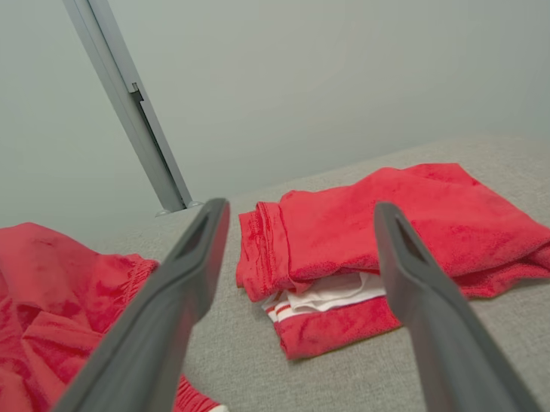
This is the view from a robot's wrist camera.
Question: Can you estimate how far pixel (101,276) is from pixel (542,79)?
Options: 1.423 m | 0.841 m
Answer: 0.841 m

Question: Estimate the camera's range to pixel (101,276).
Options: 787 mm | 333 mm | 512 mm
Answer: 333 mm

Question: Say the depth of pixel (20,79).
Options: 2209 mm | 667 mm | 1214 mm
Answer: 667 mm

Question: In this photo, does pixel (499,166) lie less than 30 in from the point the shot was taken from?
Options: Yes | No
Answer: Yes

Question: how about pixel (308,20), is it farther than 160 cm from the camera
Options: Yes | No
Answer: No

